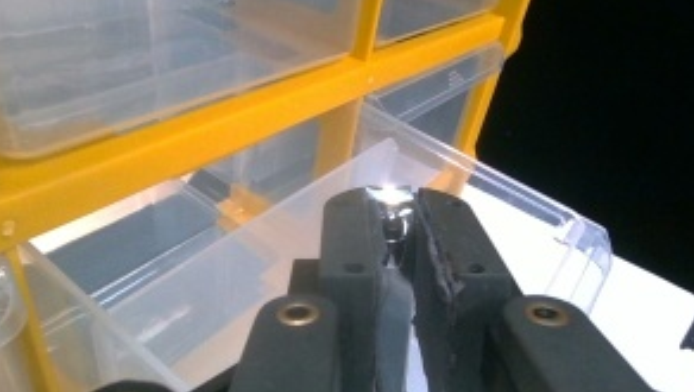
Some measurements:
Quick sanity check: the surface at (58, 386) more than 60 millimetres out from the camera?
Yep.

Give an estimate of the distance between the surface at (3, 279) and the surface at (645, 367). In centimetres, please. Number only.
41.6

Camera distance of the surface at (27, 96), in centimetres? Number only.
9.9

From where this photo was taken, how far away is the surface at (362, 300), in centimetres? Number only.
8.0

